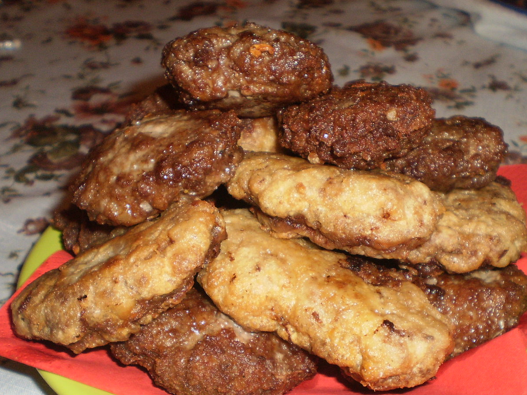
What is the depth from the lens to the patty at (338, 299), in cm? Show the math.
Opposite edges: (219, 251), (444, 360)
Actual size across the line of sight ≈ 7.9 cm
Size in pixels = √((444 − 219)² + (360 − 251)²) = 250 px
Focal length ≈ 730 px
Depth = focal length × actual size ÷ size in pixels = 730 × 7.9 ÷ 250 = 23.1 cm
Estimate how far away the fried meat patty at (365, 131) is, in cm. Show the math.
Opposite edges: (282, 140), (434, 113)
Actual size across the line of sight ≈ 5.5 cm
Size in pixels = √((434 − 282)² + (140 − 113)²) = 154 px
Depth = focal length × actual size ÷ size in pixels = 730 × 5.5 ÷ 154 = 26.1 cm
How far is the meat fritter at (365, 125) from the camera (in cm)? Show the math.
Opposite edges: (283, 144), (434, 110)
Actual size across the line of sight ≈ 5.5 cm
Size in pixels = √((434 − 283)² + (144 − 110)²) = 155 px
Depth = focal length × actual size ÷ size in pixels = 730 × 5.5 ÷ 155 = 25.9 cm
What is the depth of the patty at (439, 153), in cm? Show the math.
Opposite edges: (386, 161), (501, 161)
Actual size across the line of sight ≈ 4.2 cm
Size in pixels = 501 − 386 = 115 px
Depth = focal length × actual size ÷ size in pixels = 730 × 4.2 ÷ 115 = 26.7 cm
